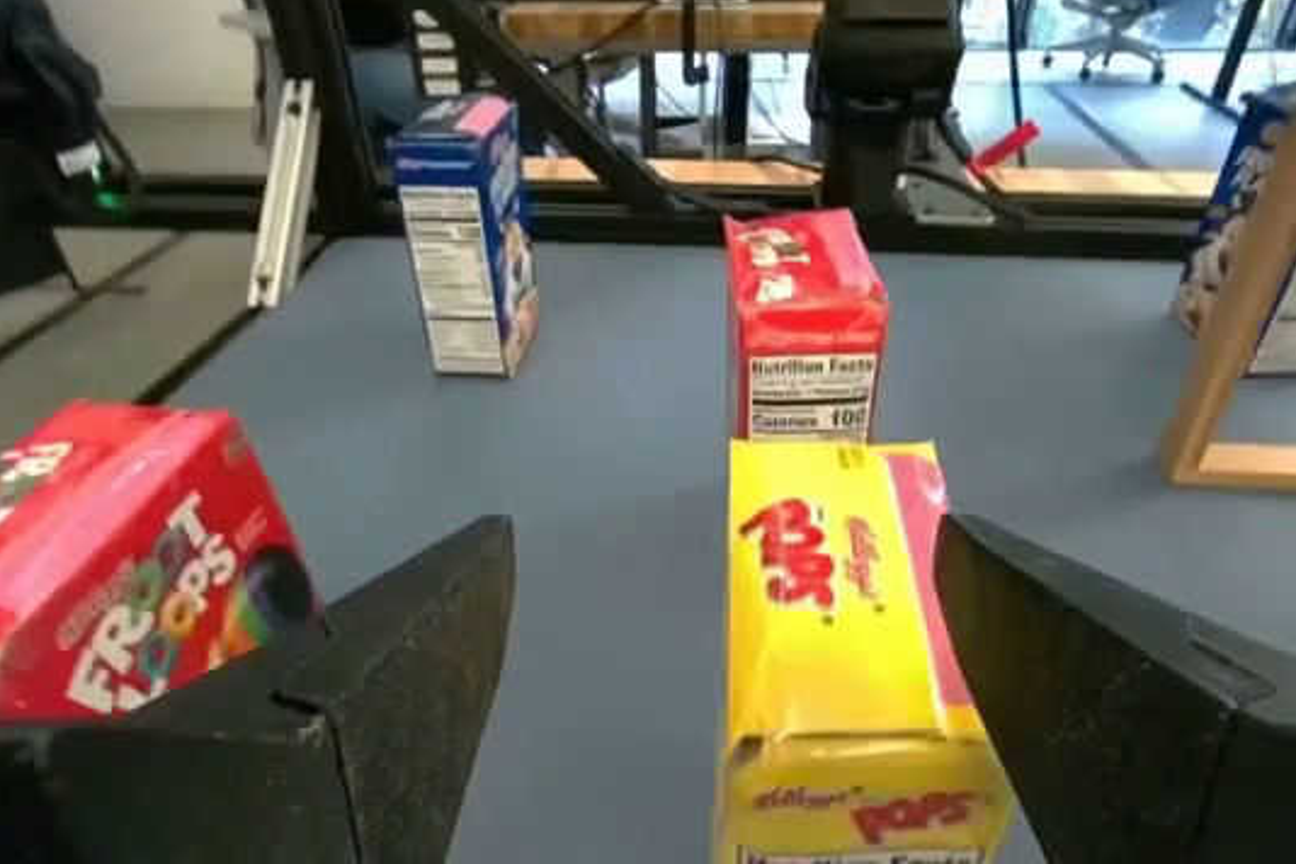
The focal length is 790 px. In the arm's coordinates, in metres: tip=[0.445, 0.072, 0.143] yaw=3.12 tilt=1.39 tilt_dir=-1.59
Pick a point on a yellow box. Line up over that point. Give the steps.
Yellow box: at (840, 634)
Where the gripper would land: (742, 650)
Gap right in the image ≈ 0.015 m
Gap up in the image ≈ 0.002 m
Image right, in the arm's axes = (cos(yaw), sin(yaw)) = (cos(3.12), sin(3.12)) = (-1.000, 0.022)
Image up, in the arm's axes = (-sin(yaw), cos(yaw)) = (-0.022, -1.000)
Move = gap right × image right + gap up × image up = 0.015 × (-1.000, 0.022) + 0.002 × (-0.022, -1.000) = (-0.015, -0.002) m
Target = tip + move = (0.445, 0.072) + (-0.015, -0.002) = (0.430, 0.070) m
Distance to move = √((-0.015)² + (-0.002)²) = 0.015 m
Lined up to begin with (within 0.02 m)? 0.015 < 0.02, so yes
